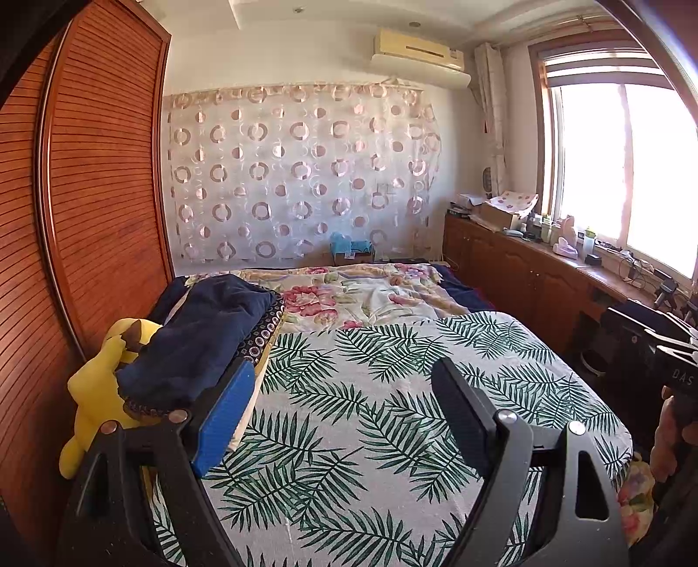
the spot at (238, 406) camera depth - 0.093 m.
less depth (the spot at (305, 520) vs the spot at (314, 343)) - The spot at (305, 520).
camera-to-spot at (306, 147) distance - 1.776 m.
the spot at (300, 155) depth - 1.794 m.
